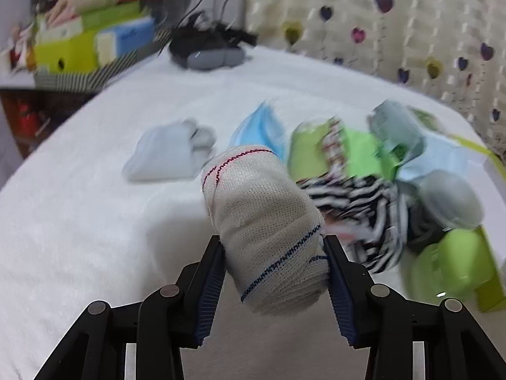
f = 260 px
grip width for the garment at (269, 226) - 4.3 cm.
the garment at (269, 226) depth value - 9.9 cm.
